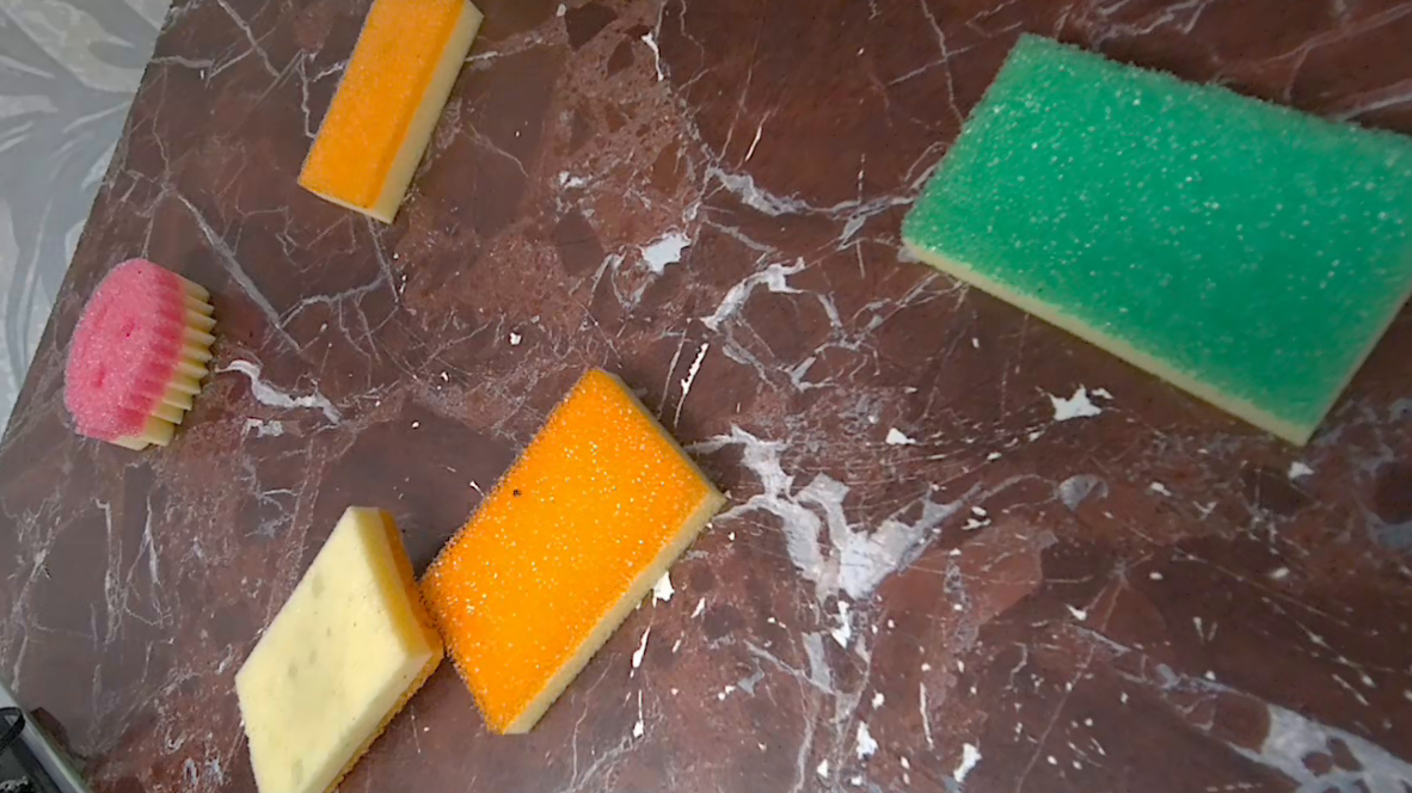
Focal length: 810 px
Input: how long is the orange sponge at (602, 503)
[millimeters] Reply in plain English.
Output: The physical length of the orange sponge at (602, 503) comes to roughly 115 mm.
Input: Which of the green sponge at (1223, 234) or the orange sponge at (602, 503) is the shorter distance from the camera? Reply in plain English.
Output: Weighing the green sponge at (1223, 234) against the orange sponge at (602, 503) for camera distance, the nearer is the green sponge.
